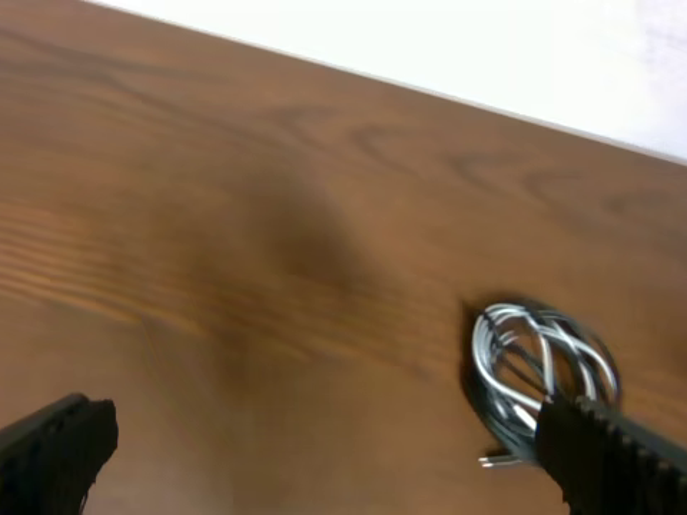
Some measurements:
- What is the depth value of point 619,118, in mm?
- That's 576 millimetres.
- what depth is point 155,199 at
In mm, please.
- I'd say 413 millimetres.
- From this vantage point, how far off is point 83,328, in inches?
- 13.7 inches, roughly.
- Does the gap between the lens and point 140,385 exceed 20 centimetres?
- yes
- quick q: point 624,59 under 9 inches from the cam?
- no
